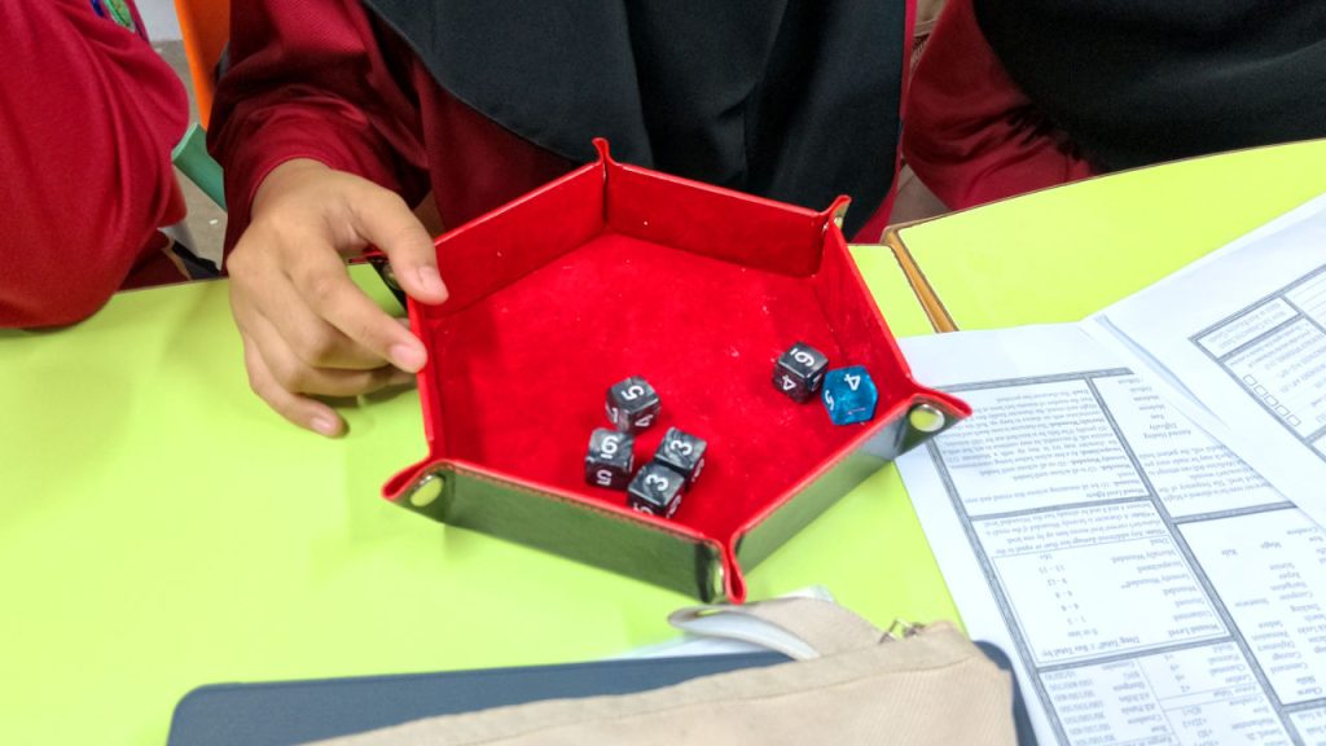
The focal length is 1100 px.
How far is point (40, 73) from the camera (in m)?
0.420
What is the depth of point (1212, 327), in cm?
47.5
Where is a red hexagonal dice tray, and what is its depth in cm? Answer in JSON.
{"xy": [666, 329], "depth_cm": 43.0}
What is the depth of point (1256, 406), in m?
0.450
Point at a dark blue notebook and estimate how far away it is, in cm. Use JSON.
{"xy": [435, 696], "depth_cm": 34.7}
